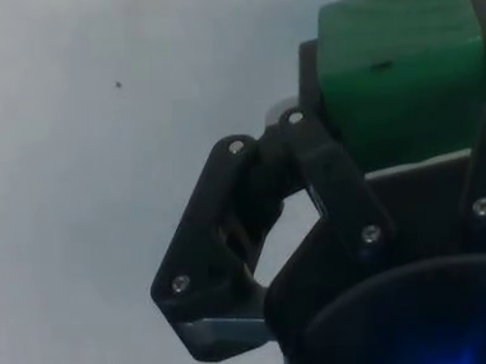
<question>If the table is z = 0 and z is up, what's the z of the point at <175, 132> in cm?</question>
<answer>It's 0cm up.</answer>
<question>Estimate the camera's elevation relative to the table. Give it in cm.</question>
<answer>The camera is at 33cm.</answer>
